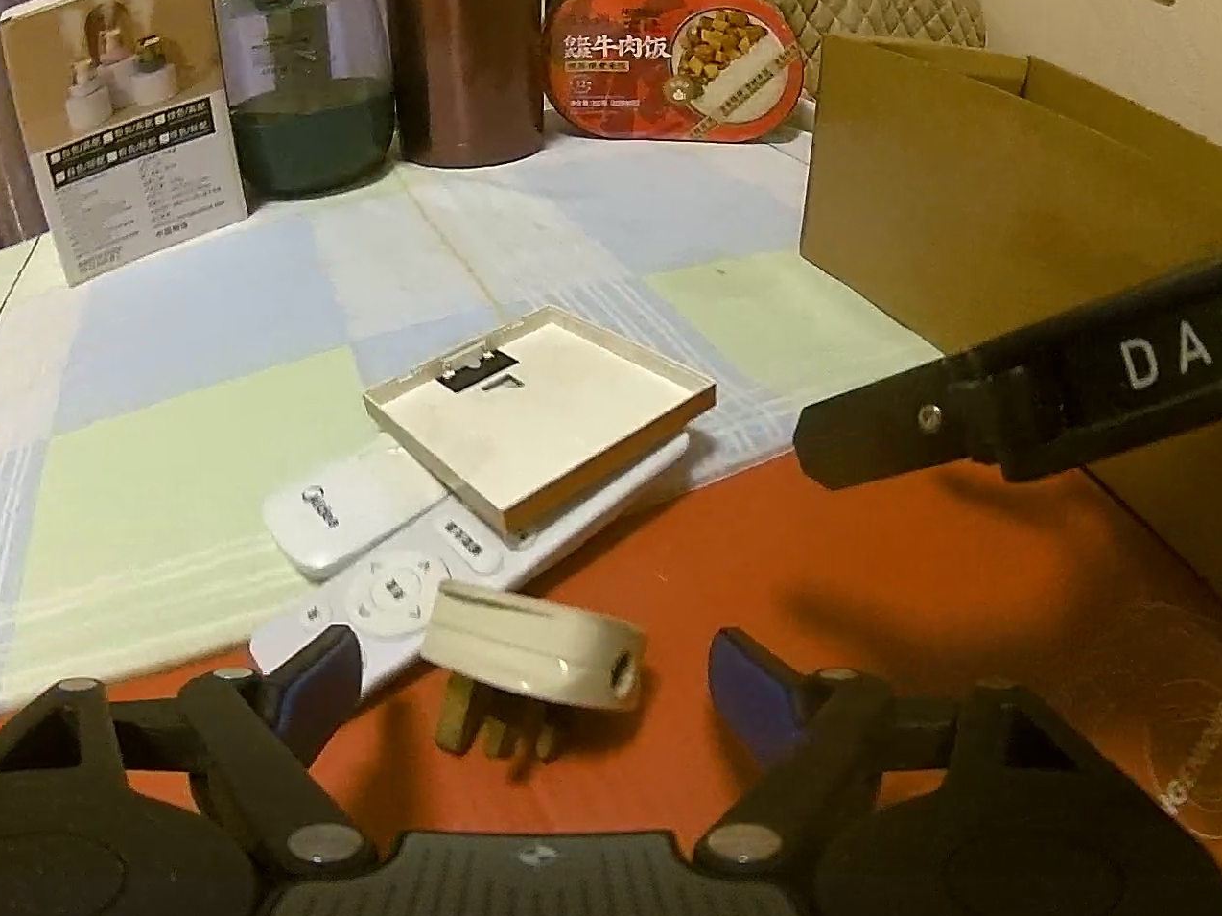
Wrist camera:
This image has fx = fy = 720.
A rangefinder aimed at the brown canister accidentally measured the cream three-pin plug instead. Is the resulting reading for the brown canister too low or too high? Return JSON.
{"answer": "too low"}
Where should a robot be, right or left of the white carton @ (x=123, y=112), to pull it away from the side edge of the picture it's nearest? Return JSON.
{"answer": "right"}
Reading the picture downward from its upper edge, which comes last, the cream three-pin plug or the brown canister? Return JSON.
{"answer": "the cream three-pin plug"}
